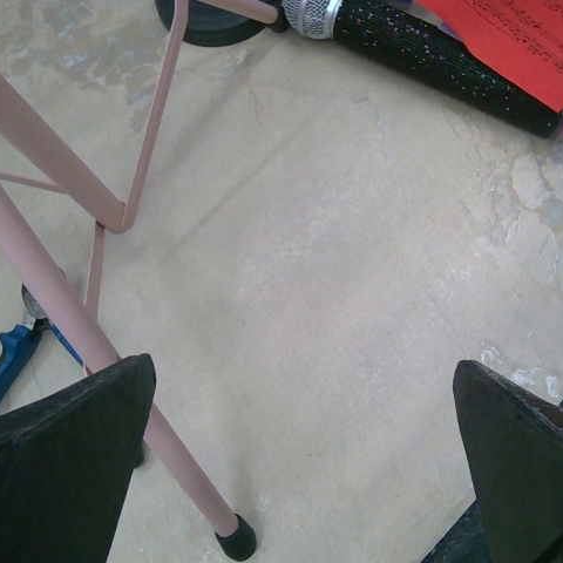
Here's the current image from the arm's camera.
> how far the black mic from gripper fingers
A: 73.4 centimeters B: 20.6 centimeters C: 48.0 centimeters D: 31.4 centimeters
D
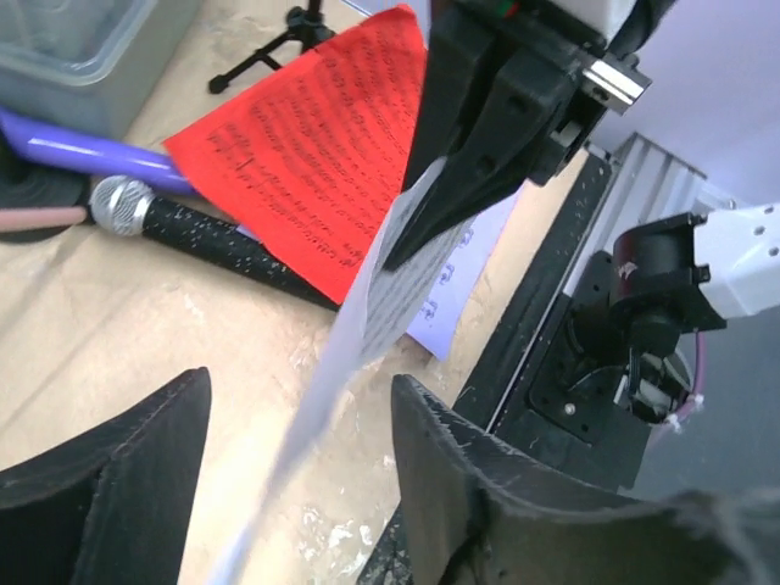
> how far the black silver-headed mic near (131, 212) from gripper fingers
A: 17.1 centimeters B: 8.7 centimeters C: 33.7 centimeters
C
